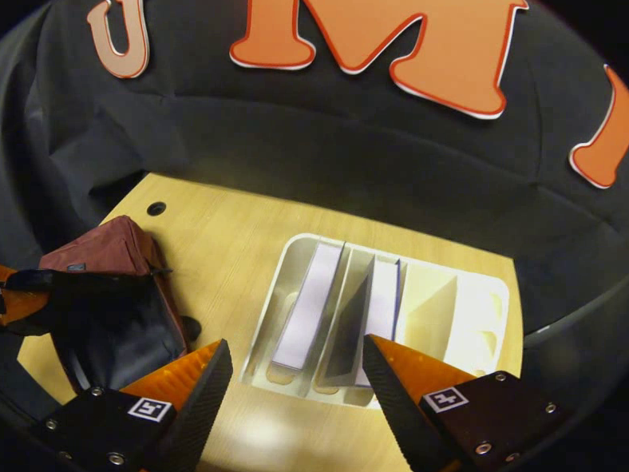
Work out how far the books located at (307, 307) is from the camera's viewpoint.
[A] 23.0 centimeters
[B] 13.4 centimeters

A

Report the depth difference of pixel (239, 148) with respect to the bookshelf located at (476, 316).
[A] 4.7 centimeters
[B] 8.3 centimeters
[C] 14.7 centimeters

C

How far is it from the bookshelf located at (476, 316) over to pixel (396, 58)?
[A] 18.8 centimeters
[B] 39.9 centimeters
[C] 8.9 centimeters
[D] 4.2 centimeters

B

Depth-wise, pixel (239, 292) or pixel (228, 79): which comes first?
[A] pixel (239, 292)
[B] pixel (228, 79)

B

